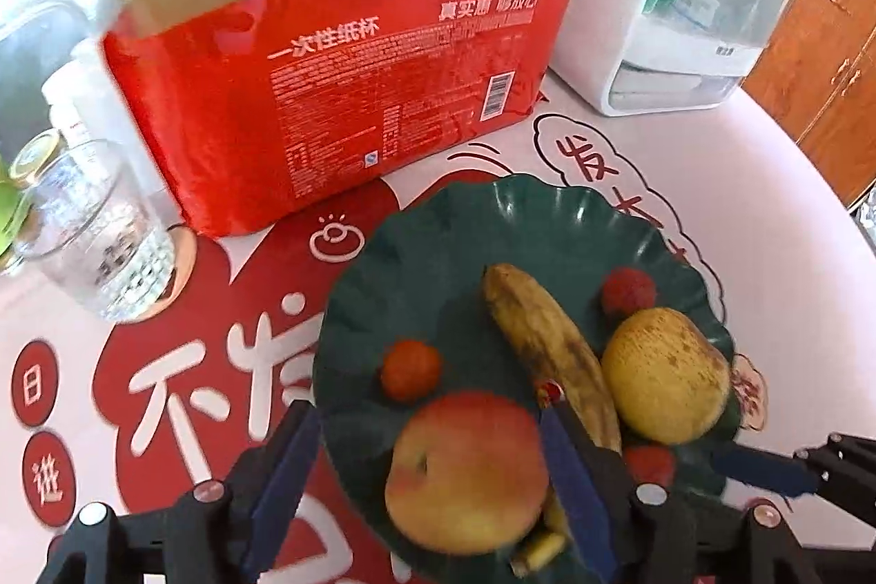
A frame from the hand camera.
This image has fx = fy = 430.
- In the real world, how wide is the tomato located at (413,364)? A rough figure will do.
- 1 in
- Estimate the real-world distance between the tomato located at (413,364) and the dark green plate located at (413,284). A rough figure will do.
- 2 in
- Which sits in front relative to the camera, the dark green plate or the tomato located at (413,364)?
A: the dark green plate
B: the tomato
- B
